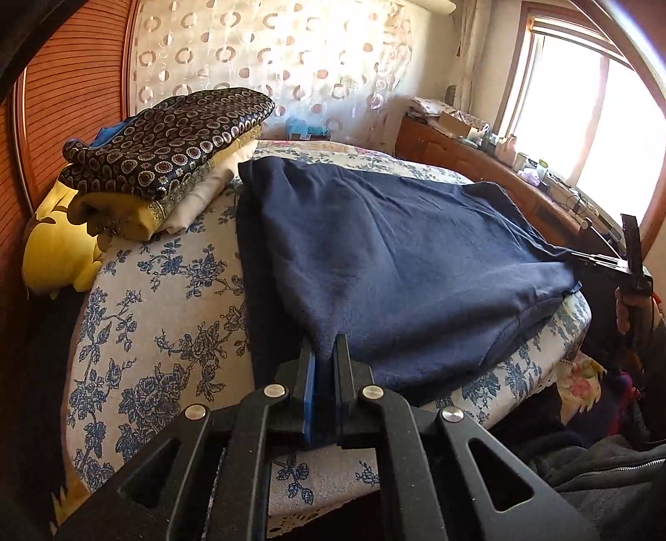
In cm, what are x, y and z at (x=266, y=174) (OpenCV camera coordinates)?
(-6.4, -11.3, 24.7)

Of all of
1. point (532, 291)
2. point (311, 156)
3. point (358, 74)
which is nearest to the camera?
point (532, 291)

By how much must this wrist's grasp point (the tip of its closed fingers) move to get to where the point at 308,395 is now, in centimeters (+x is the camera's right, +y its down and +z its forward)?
(-0.6, 0.2, -5.2)

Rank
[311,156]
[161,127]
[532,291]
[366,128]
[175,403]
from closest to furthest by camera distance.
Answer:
[175,403]
[532,291]
[161,127]
[311,156]
[366,128]

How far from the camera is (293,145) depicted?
1237mm

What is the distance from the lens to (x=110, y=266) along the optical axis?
0.541 ft

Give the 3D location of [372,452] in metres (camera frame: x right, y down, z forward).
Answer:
(0.024, 0.093, 0.116)

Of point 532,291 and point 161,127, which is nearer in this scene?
point 532,291

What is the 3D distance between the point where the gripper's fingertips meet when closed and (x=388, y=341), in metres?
0.035

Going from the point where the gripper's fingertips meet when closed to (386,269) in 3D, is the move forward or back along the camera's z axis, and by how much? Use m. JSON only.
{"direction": "forward", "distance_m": 0.062}

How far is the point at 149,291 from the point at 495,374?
0.275 metres

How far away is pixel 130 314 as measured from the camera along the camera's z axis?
0.468ft

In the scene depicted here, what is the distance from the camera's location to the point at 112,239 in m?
0.185

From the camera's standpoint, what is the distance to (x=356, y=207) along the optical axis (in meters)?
0.238

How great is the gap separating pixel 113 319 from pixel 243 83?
1.986 m

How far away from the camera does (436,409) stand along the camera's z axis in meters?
0.139

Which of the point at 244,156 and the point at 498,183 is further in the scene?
the point at 498,183

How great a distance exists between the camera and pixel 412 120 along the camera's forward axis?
5.793 ft

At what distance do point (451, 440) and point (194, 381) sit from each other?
132 mm

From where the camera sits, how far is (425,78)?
1.584m

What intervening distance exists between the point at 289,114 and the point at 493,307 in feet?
6.725

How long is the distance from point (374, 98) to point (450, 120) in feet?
2.093

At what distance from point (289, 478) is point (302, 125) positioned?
206.3 cm

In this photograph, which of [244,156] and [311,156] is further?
[311,156]

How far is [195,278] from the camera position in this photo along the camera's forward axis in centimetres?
17.7

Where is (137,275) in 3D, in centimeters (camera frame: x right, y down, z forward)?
(-15.4, -0.5, 16.7)

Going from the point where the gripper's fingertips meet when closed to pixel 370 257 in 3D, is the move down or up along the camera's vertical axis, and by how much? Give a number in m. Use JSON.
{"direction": "up", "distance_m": 0.053}
